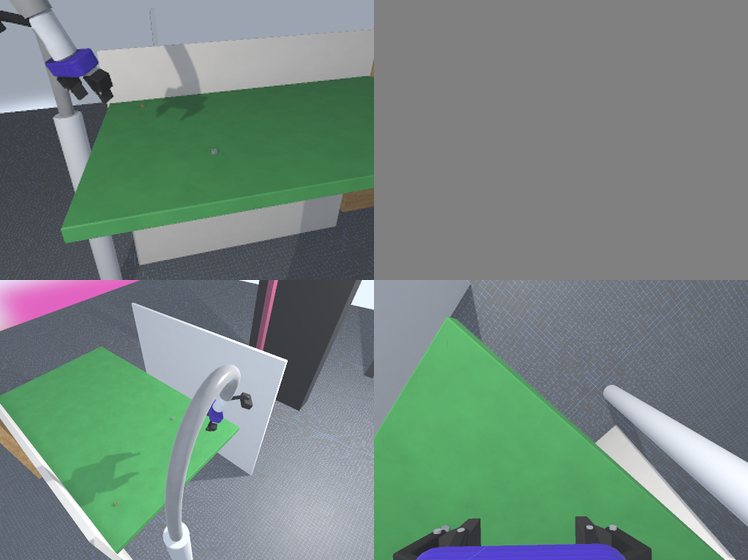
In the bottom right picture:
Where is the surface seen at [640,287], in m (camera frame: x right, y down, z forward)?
(0.366, -0.621, 1.074)

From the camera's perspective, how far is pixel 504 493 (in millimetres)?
310

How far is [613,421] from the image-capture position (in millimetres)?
1292

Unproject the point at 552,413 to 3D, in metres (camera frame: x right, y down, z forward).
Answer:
(-0.013, -0.008, 0.273)

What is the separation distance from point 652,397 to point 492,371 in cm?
118.1

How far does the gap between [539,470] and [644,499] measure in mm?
177

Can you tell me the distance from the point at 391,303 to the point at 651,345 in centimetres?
113.1

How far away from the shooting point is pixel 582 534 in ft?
0.419

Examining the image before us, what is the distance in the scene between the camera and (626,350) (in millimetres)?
1162

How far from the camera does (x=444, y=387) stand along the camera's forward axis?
25.0cm

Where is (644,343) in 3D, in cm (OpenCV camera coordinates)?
(42.4, -39.4, 115.8)

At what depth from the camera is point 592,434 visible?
4.307 ft

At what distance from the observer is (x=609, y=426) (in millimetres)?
1302

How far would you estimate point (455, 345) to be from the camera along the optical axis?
23.6 cm

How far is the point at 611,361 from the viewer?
1.175 meters
